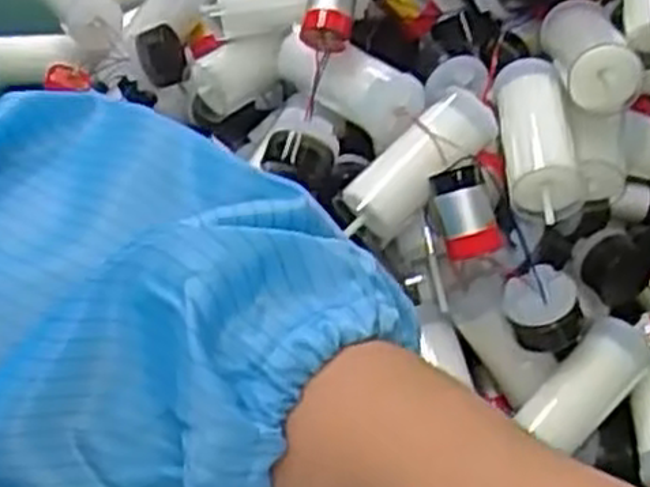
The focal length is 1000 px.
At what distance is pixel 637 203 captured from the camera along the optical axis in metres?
0.334

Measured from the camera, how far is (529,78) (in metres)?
0.302

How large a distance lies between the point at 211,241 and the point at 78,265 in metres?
0.045

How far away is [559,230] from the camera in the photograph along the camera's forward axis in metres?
0.312

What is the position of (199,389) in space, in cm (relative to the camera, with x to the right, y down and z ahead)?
(-2.8, 3.3, 22.4)

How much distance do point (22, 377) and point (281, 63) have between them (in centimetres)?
13.7

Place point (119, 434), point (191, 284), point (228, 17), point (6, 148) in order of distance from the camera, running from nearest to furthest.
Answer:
1. point (191, 284)
2. point (119, 434)
3. point (6, 148)
4. point (228, 17)

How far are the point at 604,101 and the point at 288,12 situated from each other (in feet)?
0.359

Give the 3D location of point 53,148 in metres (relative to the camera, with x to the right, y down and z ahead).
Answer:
(-0.080, -0.028, 0.292)

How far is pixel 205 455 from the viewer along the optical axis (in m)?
0.225

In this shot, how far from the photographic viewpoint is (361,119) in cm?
30.1

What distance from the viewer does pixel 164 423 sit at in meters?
0.244

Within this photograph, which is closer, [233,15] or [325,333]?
[325,333]

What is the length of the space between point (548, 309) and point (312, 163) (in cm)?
8.2

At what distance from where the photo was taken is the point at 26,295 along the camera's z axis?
25.9 centimetres

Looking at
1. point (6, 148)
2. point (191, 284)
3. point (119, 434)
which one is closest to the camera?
point (191, 284)

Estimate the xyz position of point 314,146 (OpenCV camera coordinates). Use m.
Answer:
(-0.003, -0.029, 0.300)

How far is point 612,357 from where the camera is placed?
0.984 feet

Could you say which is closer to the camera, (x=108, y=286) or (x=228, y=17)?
(x=108, y=286)

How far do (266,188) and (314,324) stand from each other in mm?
45

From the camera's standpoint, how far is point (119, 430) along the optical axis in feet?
0.831

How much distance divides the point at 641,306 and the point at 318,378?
0.142 m

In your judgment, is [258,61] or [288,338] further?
[258,61]
